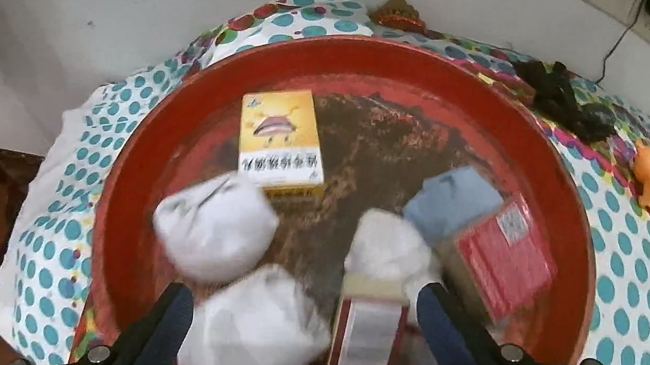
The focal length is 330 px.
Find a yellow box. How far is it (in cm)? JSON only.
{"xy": [278, 130], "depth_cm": 20.6}
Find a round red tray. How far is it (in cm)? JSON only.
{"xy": [401, 116], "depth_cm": 25.7}
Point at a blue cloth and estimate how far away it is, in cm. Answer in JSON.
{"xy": [454, 199], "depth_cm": 16.7}
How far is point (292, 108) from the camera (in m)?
0.218
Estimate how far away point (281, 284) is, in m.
0.129
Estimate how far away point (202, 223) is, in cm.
15.3
